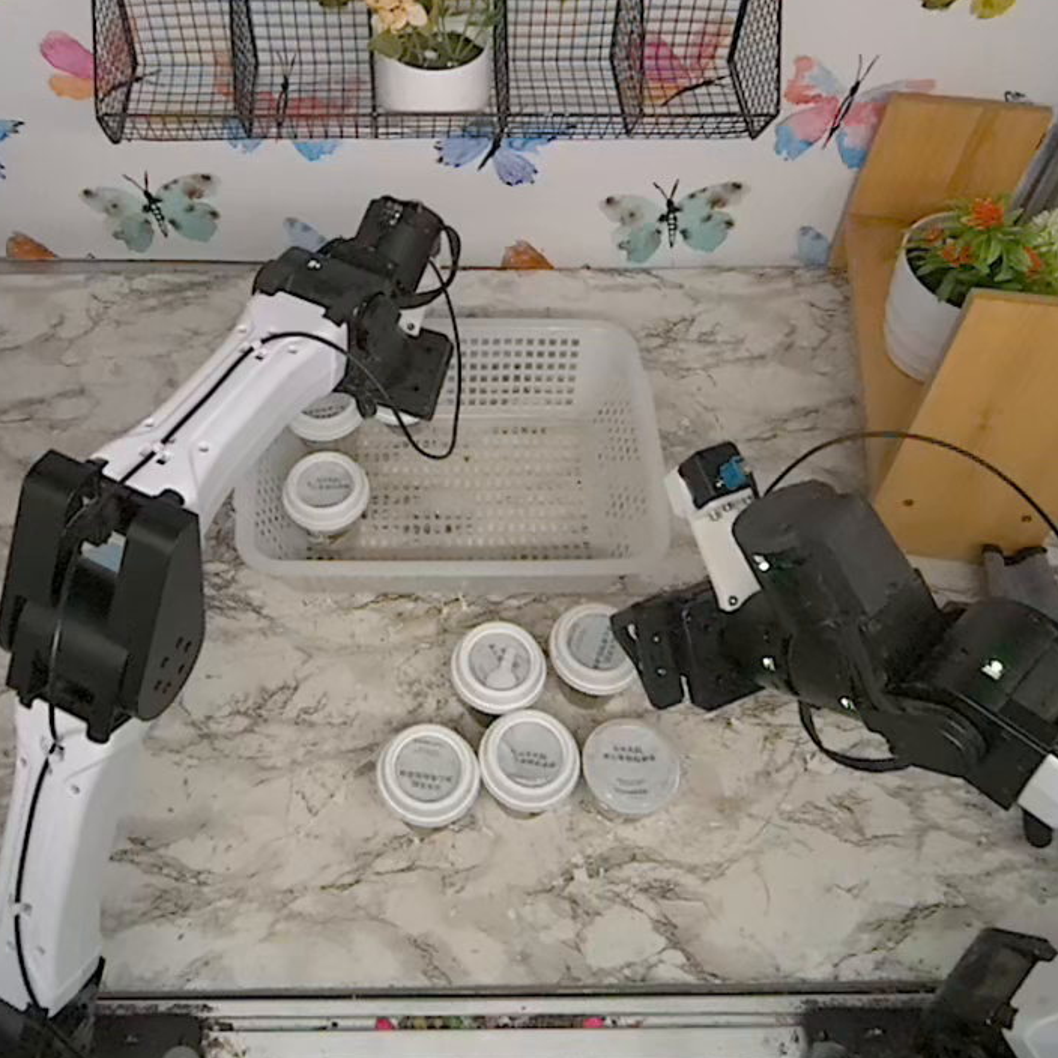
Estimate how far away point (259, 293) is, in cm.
69.9
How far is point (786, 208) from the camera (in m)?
1.18
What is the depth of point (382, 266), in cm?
77.6
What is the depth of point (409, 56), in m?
0.93
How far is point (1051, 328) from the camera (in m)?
0.81
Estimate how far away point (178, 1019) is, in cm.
77.2
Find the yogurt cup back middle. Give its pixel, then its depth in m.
(495, 666), 0.871 m
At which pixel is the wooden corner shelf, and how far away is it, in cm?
(1024, 409), 85.8 cm
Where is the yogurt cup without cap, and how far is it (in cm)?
(630, 767), 83.8 cm
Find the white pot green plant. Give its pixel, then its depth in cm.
(943, 256), 94.3 cm
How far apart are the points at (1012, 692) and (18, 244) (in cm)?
106.2
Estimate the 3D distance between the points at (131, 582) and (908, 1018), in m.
0.62
